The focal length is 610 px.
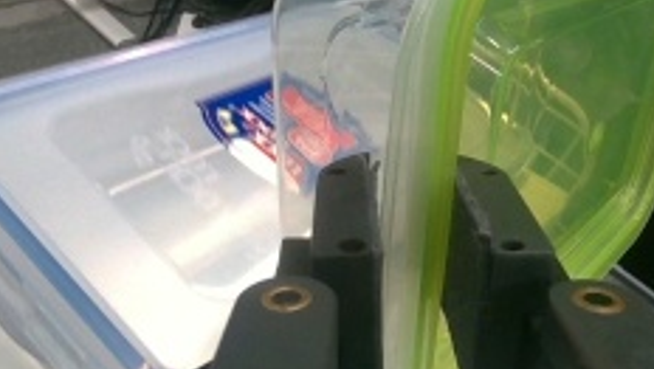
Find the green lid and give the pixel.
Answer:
(559, 69)

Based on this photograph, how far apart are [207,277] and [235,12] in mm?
1803

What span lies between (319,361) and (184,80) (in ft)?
0.552

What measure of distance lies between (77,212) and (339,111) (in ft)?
0.244

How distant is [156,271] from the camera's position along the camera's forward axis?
160 millimetres

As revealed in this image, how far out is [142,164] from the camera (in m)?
0.184

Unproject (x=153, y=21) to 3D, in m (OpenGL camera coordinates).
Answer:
(-0.525, 0.495, -1.936)

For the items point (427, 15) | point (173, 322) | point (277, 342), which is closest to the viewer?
point (277, 342)

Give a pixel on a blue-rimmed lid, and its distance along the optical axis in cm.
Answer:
(91,207), 16.9 cm

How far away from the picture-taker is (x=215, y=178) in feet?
0.614

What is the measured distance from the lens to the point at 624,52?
0.176 metres

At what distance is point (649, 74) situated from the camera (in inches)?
7.16

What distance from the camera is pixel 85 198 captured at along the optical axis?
17.0 centimetres

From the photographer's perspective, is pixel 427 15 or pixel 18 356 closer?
pixel 427 15

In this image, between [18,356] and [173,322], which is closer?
[173,322]

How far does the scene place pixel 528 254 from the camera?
0.077 meters

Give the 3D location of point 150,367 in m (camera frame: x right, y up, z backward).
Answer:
(-0.040, -0.042, -0.141)

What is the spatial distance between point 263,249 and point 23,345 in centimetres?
8.3

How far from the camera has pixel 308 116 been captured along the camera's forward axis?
0.532 ft
